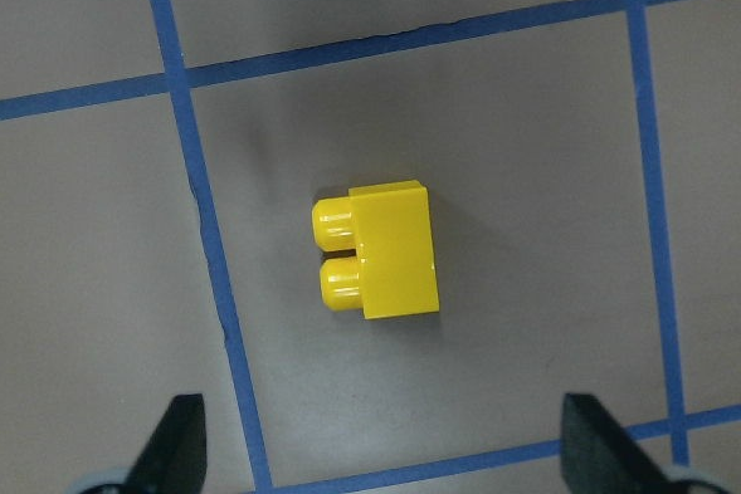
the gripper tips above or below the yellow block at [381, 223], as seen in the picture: Below.
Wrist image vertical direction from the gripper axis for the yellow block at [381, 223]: Up.
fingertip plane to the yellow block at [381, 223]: 0.125 meters.
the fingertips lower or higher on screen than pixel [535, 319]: Lower.
